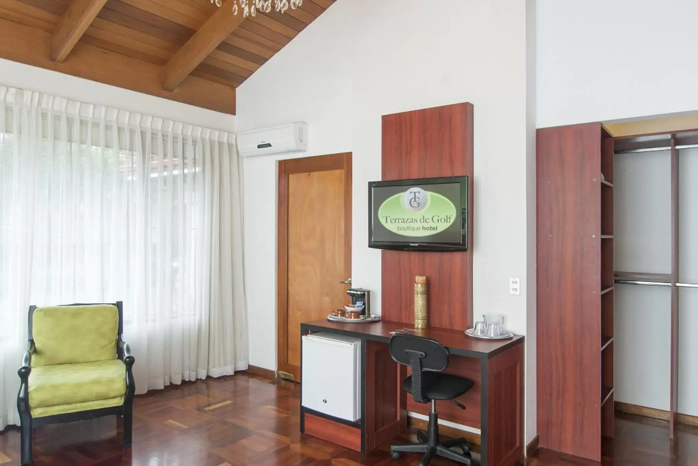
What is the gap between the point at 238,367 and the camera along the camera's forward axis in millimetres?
5460

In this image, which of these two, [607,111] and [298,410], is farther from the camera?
[298,410]

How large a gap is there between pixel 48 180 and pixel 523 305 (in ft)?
12.5

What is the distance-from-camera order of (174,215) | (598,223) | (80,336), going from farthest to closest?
(174,215) > (80,336) > (598,223)

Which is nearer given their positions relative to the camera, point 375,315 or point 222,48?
point 375,315

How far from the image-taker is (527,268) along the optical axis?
11.1 ft

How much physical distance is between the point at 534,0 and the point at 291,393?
391 cm

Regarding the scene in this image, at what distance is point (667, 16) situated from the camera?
3023 millimetres

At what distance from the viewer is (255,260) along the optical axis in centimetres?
545

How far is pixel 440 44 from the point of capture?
3768 mm

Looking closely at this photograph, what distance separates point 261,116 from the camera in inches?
211

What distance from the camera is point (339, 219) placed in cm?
478

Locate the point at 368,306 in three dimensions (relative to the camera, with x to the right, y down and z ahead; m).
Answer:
(0.16, 0.60, 4.11)

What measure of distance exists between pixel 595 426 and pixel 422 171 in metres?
2.11

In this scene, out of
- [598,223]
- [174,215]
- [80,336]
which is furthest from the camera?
[174,215]

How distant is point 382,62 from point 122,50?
7.81ft

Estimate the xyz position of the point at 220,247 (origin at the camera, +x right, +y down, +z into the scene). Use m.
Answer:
(-1.34, 0.15, 5.33)

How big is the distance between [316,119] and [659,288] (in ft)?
11.1

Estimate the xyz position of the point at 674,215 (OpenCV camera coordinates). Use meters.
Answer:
(2.35, -0.13, 3.46)

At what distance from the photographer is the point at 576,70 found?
3366 millimetres

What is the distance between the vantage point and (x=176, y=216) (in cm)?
499

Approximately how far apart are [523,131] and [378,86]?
1.35 m
